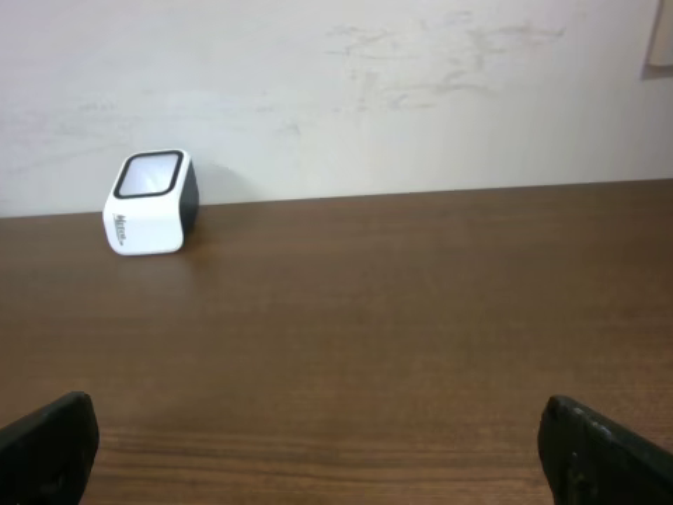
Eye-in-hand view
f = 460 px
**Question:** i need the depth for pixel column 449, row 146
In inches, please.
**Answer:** 23.4 in.

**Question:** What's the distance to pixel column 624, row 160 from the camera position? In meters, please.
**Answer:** 0.594 m.

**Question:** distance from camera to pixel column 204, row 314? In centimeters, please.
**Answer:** 42.0 cm.

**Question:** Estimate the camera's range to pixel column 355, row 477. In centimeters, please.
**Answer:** 27.0 cm.

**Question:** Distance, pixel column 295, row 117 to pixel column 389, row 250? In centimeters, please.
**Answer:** 22.0 cm.

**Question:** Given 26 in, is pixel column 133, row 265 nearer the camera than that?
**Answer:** Yep.

